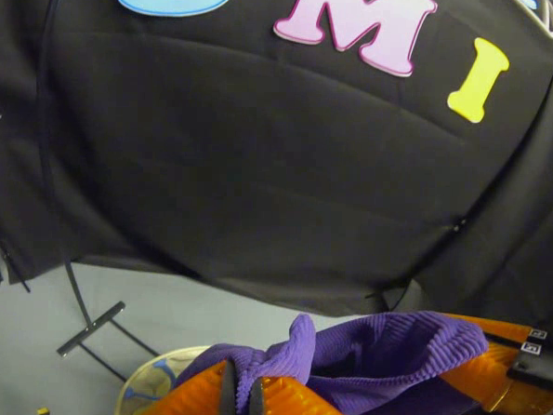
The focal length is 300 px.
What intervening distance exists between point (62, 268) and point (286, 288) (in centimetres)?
85.3

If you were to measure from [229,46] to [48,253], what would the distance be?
3.150 feet

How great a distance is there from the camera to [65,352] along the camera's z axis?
0.616 m

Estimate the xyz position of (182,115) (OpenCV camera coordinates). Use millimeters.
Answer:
(-219, -253, 658)

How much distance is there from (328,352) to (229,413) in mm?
114

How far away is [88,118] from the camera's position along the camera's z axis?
63.3cm

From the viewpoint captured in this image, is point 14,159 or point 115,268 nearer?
point 14,159

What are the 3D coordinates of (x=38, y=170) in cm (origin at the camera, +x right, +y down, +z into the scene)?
(-71.6, -14.2, 68.8)

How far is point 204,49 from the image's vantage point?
56.2 centimetres

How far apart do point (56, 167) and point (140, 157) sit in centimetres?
29.9

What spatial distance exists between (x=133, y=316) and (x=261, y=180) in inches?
24.83

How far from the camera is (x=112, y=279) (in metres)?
0.906

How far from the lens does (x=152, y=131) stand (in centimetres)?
67.6

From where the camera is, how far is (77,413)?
47.5cm

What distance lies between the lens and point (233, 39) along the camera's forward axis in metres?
0.552

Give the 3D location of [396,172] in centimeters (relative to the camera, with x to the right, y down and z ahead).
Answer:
(33.3, -11.1, 77.4)

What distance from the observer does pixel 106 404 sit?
21.27 inches

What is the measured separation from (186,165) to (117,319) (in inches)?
23.42

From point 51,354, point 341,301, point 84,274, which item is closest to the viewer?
point 51,354

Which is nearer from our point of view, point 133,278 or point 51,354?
point 51,354

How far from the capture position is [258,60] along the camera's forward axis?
1.929 ft

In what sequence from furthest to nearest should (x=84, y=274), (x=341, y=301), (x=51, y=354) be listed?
1. (x=341, y=301)
2. (x=84, y=274)
3. (x=51, y=354)
